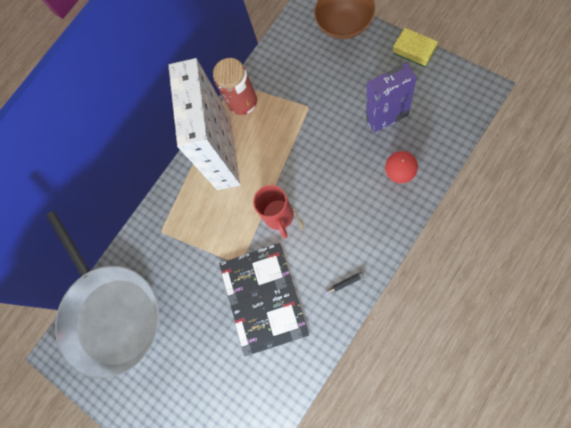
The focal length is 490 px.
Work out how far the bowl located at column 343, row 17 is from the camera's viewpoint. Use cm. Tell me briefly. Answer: Around 123.2cm.
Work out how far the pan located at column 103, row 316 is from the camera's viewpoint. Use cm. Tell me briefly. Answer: Around 112.2cm.
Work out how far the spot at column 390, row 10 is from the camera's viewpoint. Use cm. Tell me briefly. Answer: Around 210.9cm.
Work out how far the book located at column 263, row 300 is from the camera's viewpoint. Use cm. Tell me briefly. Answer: Around 106.9cm.
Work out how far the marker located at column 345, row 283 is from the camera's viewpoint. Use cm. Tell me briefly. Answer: Around 105.1cm.
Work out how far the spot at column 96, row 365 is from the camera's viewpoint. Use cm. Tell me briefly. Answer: Around 108.6cm.
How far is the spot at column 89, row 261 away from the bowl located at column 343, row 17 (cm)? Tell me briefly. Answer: ~110.9cm
